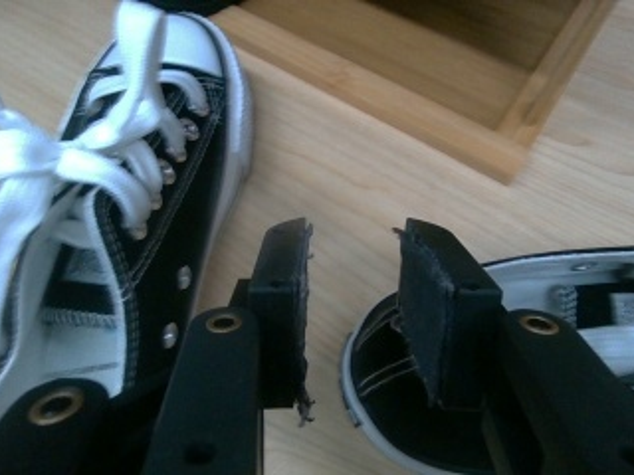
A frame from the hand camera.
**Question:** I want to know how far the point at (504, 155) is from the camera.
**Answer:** around 22.3 cm

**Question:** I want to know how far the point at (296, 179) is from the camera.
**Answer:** around 22.5 cm

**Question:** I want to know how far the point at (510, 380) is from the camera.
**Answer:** around 6.8 cm

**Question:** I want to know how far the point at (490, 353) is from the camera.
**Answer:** around 7.9 cm

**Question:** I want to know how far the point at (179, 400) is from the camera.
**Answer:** around 5.7 cm

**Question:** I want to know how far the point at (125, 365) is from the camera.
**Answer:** around 12.0 cm

